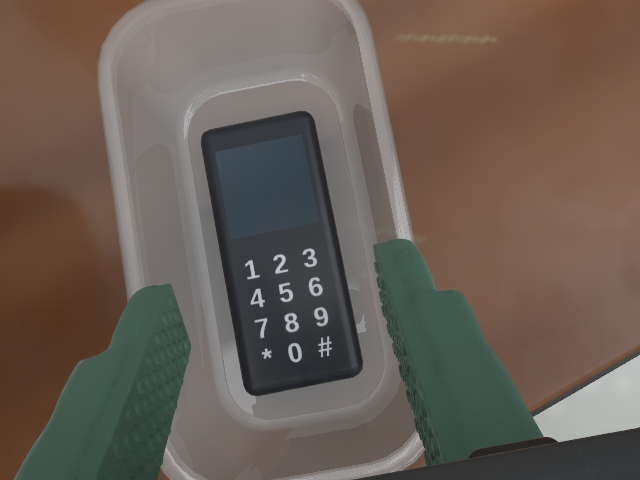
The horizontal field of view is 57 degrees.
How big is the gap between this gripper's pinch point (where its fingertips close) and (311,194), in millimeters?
78

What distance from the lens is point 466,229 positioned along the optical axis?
0.784 feet

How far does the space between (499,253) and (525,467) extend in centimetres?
18.5

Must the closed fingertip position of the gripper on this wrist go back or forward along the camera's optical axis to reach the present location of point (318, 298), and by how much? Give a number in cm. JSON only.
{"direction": "forward", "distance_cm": 6.7}

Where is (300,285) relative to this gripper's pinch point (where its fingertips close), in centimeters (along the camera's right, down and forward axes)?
(0.3, 0.2, 6.8)

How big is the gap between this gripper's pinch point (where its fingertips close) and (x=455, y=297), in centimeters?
5.2

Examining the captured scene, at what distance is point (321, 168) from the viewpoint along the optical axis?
0.23m

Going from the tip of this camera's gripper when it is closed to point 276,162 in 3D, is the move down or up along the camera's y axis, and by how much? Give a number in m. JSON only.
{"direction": "up", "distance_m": 0.044}

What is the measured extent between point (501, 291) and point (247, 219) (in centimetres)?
10.5

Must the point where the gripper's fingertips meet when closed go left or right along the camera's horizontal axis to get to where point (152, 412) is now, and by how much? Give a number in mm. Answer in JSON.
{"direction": "left", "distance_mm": 23}

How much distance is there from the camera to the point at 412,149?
0.24 m

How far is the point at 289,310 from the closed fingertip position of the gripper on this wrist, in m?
0.07

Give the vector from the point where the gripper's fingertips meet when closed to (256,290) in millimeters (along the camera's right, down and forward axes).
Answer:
(-13, 4, 68)

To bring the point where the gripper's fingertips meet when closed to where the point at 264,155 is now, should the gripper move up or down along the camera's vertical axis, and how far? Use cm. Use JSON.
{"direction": "up", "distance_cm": 4.7}

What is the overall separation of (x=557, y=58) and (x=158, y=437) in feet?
0.71

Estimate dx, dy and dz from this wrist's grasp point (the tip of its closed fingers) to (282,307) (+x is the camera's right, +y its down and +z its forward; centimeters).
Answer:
(-0.4, 1.1, 6.7)

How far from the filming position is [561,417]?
104.1 cm

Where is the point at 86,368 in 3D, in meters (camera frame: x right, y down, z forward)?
(-0.046, 0.026, 0.117)

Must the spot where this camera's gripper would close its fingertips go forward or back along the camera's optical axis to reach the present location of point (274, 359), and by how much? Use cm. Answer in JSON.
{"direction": "forward", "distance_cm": 6.5}

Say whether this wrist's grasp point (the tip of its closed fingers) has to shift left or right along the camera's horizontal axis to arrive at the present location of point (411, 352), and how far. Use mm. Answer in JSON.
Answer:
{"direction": "right", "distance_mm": 26}
